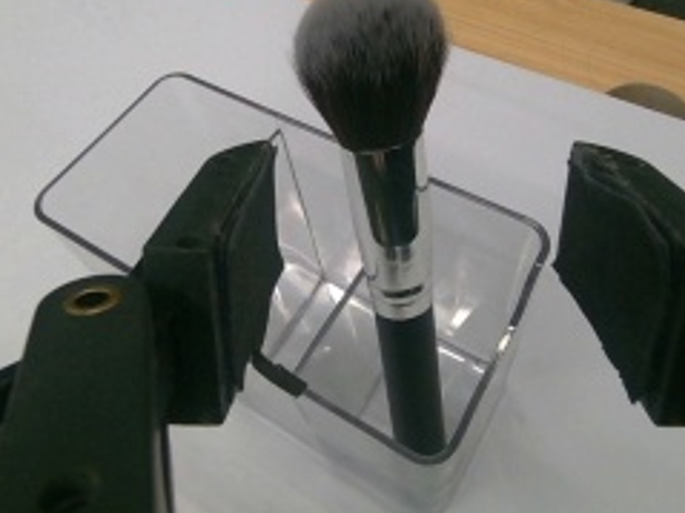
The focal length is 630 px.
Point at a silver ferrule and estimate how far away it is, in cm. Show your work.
Position in the image: (382, 173)
Edges: (360, 238), (431, 227)
Apparent span = sqrt((431 - 360)**2 + (238 - 227)**2) = 72 px
Real span ~ 1.8 cm
Depth = focal length * real span / apparent span = 630 * 1.8 / 72 = 15.8 cm
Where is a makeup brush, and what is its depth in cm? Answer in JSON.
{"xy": [371, 44], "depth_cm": 12.8}
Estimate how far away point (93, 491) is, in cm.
4.7
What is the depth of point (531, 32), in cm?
37.4
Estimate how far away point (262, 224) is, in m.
0.094
